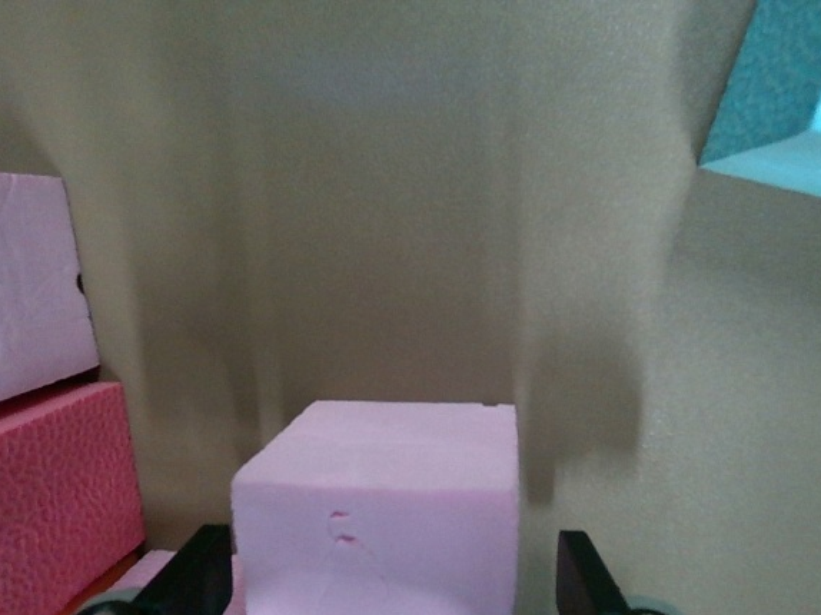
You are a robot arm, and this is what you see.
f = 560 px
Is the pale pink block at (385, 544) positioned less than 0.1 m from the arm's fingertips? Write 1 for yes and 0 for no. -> 1
